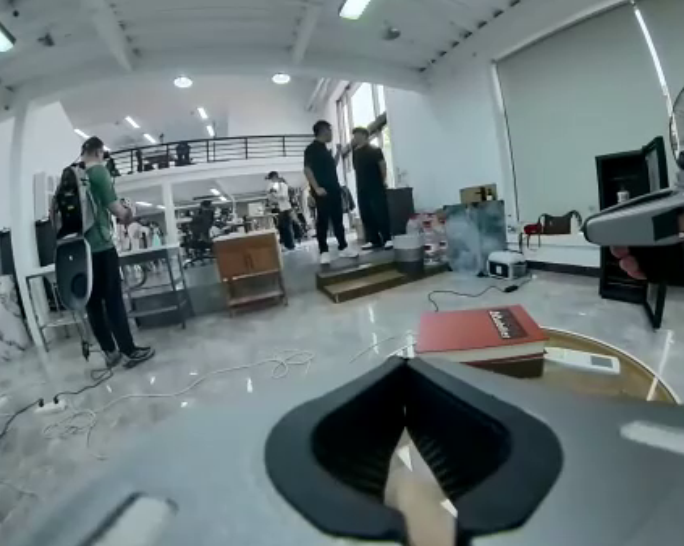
Kindly provide the distance between the point at (x=379, y=217) and the point at (x=274, y=52). Answer in m. Answer: 2.4
is the point at (x=545, y=144) nearer to camera compared to the point at (x=379, y=217)
(Y/N) Answer: Y
Which of the point at (x=257, y=286) and the point at (x=380, y=88) is at the front, depth-wise? Answer: point at (x=257, y=286)
Depth order question: does the point at (x=369, y=92) come after the point at (x=274, y=52) going away from the camera? (Y/N) Answer: Y
From where this photo was taken, how far away is the point at (x=445, y=239) (m)? Answer: 2.8
